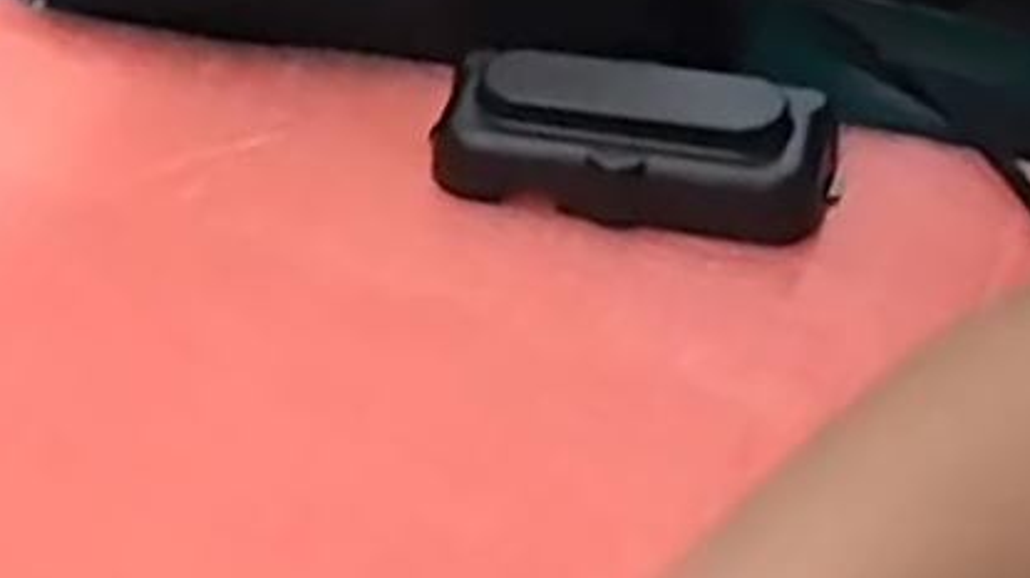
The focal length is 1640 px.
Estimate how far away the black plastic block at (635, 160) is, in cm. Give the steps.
Edge pixels: (438, 120), (838, 170)
Real size ~ 11.2 cm
Size in pixels = sqrt((838 - 438)**2 + (170 - 120)**2) = 403 px
Distance = focal length * real size / size in pixels = 1640 * 11.2 / 403 = 45.6 cm
